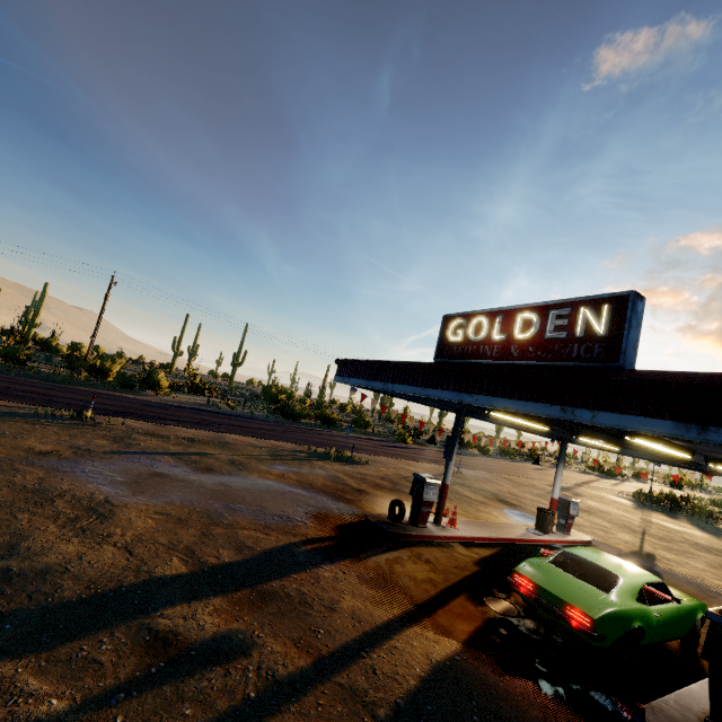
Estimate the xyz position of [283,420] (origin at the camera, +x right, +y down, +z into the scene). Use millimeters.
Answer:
(-6773, 5191, 31641)

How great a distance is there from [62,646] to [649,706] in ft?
26.3

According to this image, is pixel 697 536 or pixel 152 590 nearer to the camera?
pixel 152 590

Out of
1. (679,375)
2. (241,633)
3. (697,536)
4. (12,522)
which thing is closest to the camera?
(679,375)

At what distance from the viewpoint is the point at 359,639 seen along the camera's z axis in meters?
5.57

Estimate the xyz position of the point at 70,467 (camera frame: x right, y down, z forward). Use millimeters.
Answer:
(-7827, 2872, 9727)

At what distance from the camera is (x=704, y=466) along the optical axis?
527 inches

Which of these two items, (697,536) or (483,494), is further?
(697,536)

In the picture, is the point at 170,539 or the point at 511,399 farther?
the point at 170,539

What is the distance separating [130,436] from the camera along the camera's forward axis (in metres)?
14.1

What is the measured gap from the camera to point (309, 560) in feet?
25.4

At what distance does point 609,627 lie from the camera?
20.6ft

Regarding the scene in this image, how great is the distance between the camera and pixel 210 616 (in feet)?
17.2

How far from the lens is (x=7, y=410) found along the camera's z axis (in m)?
13.5

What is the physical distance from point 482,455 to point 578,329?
39.3 meters

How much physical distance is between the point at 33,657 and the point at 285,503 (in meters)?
7.16

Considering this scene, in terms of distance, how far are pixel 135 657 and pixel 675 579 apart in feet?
56.7

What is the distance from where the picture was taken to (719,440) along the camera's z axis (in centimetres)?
398

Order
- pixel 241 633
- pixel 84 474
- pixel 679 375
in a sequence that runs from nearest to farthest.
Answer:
pixel 679 375 < pixel 241 633 < pixel 84 474

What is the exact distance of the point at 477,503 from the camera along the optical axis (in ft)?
57.1

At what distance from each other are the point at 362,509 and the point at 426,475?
2536 millimetres

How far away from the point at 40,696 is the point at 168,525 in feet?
14.3

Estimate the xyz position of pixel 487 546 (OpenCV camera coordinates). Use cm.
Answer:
(409, 598, 1164)
